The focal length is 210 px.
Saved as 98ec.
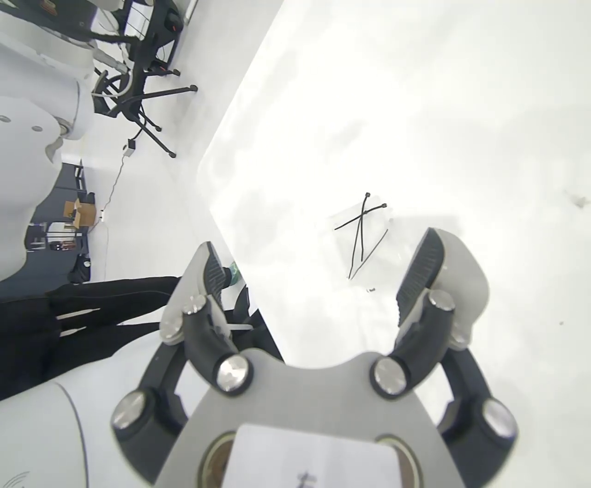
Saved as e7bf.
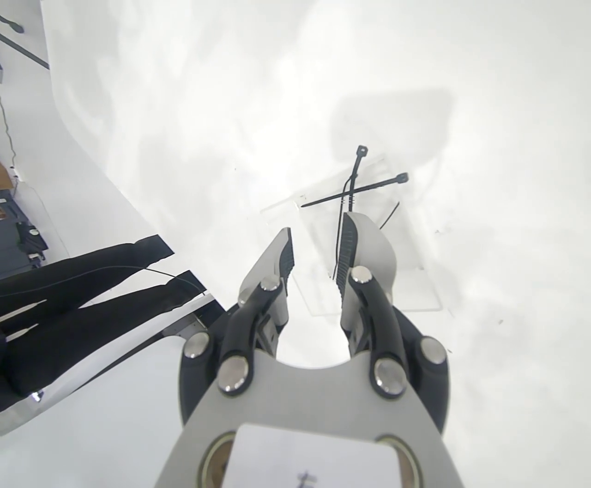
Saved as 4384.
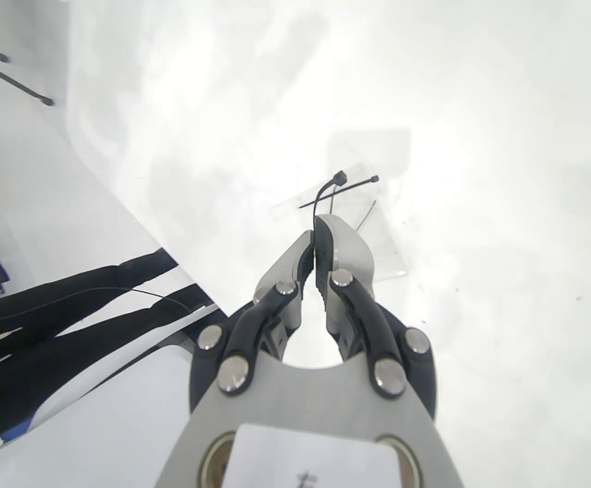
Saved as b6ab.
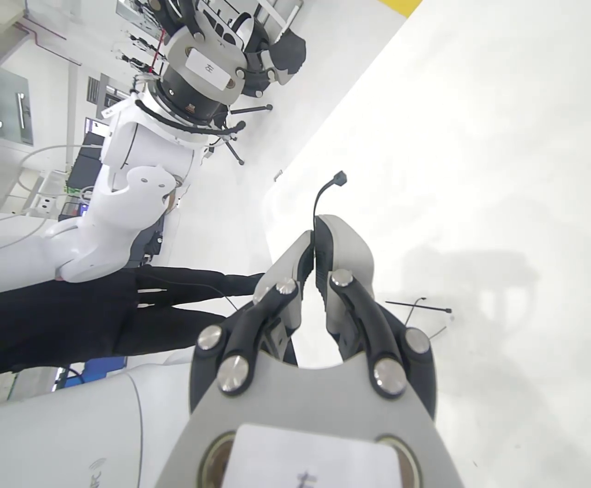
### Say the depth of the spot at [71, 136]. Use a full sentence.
Looking through the camera, the spot at [71, 136] is about 464.7 centimeters away.

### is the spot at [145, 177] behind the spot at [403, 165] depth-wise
No.

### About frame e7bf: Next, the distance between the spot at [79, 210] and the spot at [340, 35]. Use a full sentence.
A straight line from the spot at [79, 210] to the spot at [340, 35] would be 316.2 centimeters long.

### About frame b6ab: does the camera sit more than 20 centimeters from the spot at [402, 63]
Yes.

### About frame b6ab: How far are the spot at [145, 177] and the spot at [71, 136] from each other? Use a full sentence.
Measured point to point, the spot at [145, 177] and the spot at [71, 136] are 712.5 centimeters apart.

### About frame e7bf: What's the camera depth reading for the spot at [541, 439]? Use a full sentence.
The spot at [541, 439] has a depth from the camera of 15.6 centimeters.

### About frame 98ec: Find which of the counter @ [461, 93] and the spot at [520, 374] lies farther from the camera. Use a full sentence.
Comparing the spot at [520, 374] and the counter @ [461, 93], the more distant object is the counter @ [461, 93].

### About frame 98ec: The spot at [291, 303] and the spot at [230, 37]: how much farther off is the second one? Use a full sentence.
The spot at [230, 37] is more remote from the camera than the spot at [291, 303] by 123.9 centimeters.

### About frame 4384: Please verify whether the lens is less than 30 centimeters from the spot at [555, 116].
Yes.

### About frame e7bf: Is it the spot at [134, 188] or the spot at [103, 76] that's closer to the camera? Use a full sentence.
Weighing the spot at [134, 188] against the spot at [103, 76] for camera distance, the nearer is the spot at [103, 76].

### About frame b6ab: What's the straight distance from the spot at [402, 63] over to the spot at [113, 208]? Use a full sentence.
The distance of the spot at [402, 63] from the spot at [113, 208] is about 51.0 centimeters.

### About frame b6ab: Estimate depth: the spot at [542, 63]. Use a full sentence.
The range from the camera to the spot at [542, 63] is 22.6 centimeters.

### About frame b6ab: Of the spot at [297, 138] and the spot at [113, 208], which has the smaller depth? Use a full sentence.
In the depth comparison of the spot at [297, 138] and the spot at [113, 208], the closer one is the spot at [113, 208].

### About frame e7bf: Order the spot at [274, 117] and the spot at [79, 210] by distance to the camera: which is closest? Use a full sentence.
Of the spot at [274, 117] and the spot at [79, 210], the shallower in depth is the spot at [274, 117].

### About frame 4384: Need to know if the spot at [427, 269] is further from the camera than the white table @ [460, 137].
Yes.

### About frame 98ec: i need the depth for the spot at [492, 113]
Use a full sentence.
From the lens, the spot at [492, 113] is about 21.0 centimeters away.

